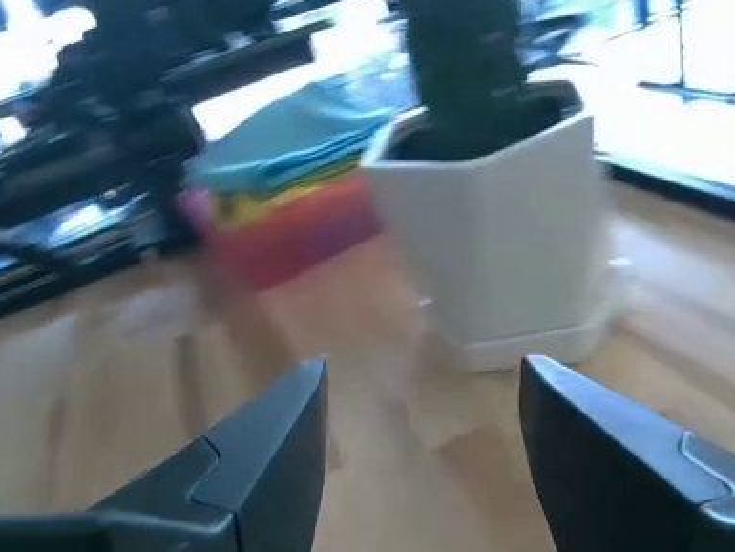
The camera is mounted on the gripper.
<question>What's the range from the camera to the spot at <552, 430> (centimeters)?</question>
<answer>About 9.0 centimeters.</answer>
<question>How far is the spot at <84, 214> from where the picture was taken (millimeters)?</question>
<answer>About 757 millimeters.</answer>
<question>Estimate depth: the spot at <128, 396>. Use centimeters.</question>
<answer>About 46.4 centimeters.</answer>
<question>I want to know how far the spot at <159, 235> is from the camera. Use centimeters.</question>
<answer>About 69.2 centimeters.</answer>
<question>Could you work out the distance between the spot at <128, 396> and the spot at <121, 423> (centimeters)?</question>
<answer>About 3.1 centimeters.</answer>
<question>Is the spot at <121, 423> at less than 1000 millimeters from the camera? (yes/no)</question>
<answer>Yes.</answer>
